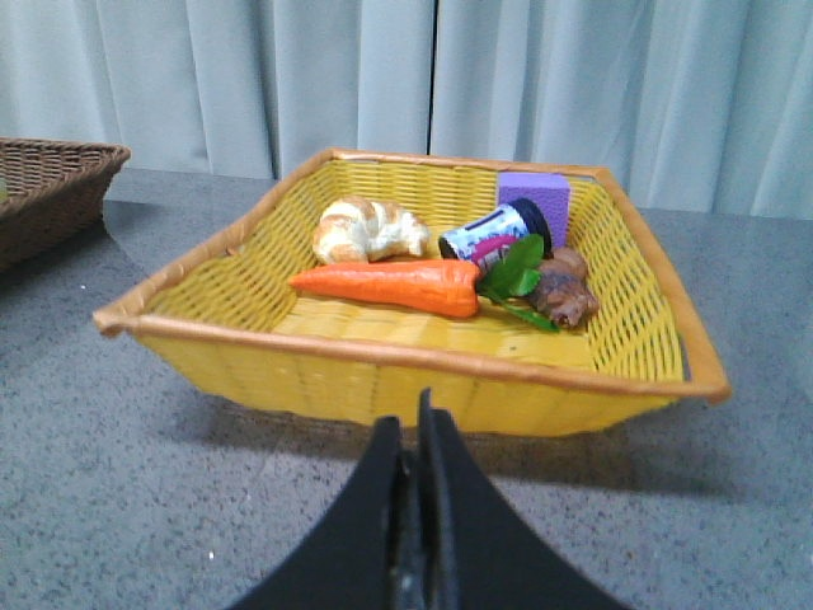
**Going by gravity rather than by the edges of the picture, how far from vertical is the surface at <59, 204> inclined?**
25 degrees

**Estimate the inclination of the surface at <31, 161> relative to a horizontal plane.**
78 degrees

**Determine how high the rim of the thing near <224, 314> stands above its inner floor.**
68 millimetres

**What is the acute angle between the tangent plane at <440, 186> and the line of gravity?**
6 degrees

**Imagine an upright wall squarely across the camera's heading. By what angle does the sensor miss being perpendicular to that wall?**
64 degrees

